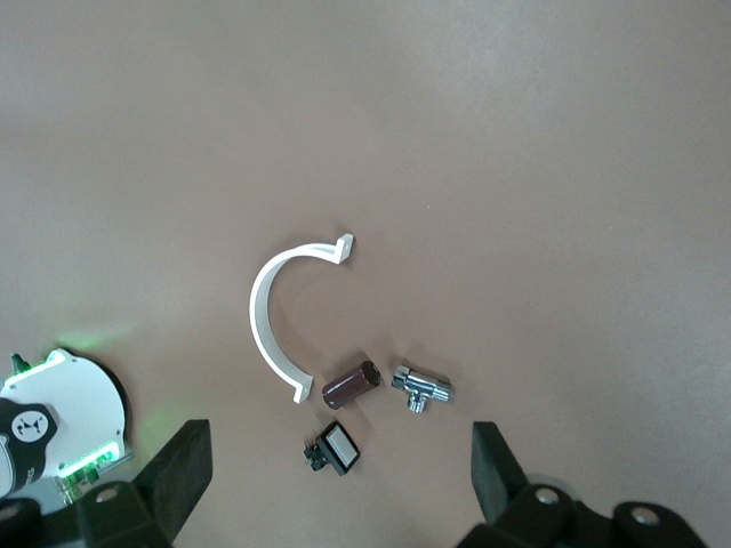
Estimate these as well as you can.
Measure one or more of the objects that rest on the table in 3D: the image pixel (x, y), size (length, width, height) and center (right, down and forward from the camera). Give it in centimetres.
- silver metal tee fitting: [422, 387]; [5.0, 4.6, 1.8]; [5.7, 11.0, 44.7] cm
- dark brown cylinder: [366, 377]; [6.3, 2.8, 2.6]; [-1.4, 11.7, 47.4] cm
- white curved plastic hook: [264, 338]; [19.3, 9.7, 2.4]; [-7.8, 3.5, 48.3] cm

